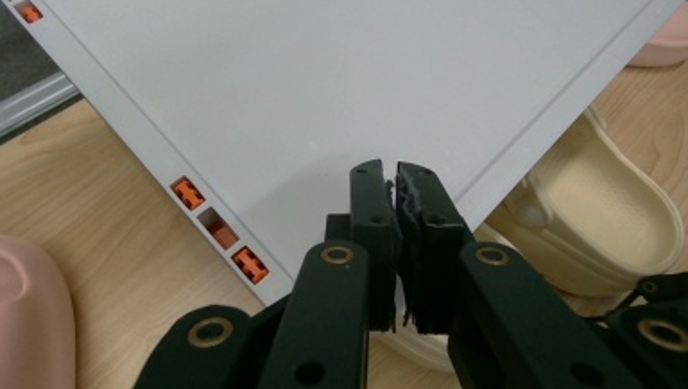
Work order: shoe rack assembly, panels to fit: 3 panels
1. Estimate the distance between the camera and the point at (224,176). In centimeters, please.
11.1 cm.
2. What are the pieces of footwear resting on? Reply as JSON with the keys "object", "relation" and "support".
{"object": "footwear", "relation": "on", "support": "wood-look surface"}
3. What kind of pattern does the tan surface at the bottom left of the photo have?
It has a light wood-grain pattern.
4. Report the depth value at the point at (681,165). In centimeters, please.
33.4 cm.
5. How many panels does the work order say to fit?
The work order says to fit 3 panels.
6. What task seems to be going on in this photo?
A robot gripper seems to be reaching towards a white panel, perhaps to handle it or the footwear around it.
